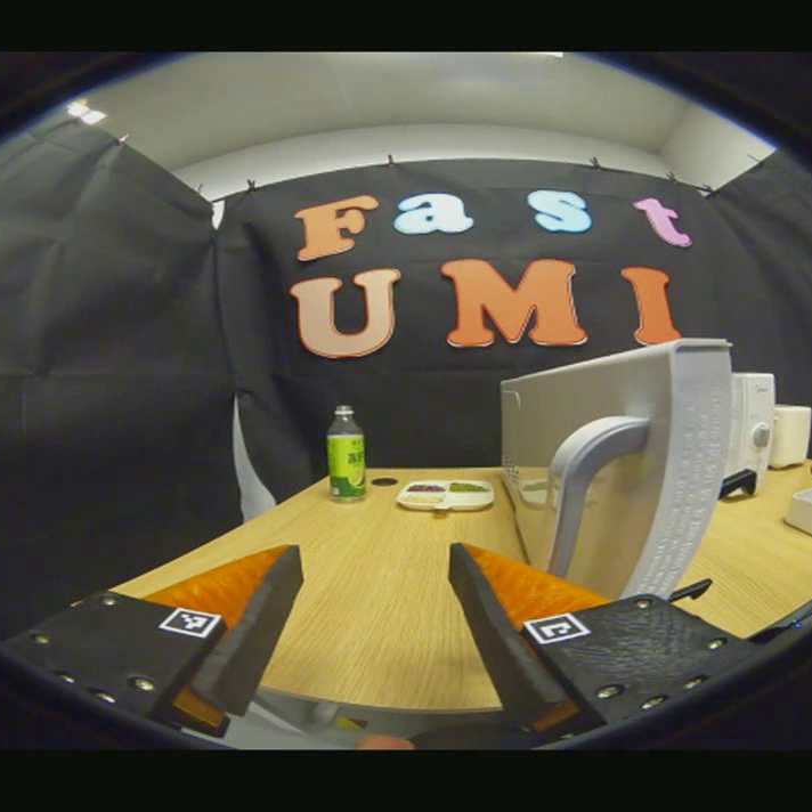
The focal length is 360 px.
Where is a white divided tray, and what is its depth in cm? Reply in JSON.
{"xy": [421, 500], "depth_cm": 60.2}
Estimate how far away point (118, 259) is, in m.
0.650
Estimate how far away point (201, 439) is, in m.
0.929
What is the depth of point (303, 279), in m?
0.995
